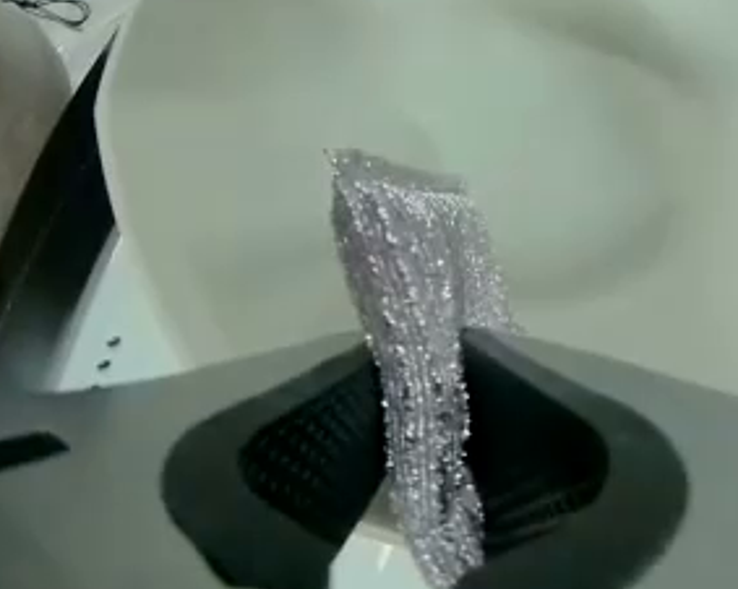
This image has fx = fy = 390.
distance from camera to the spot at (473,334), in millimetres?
106 millimetres
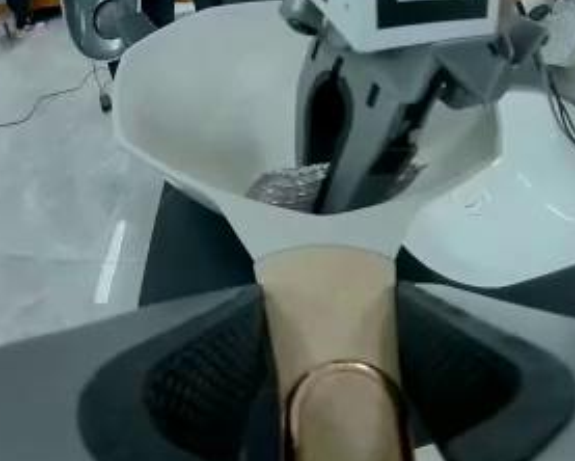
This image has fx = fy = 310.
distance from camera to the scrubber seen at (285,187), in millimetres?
177 millimetres
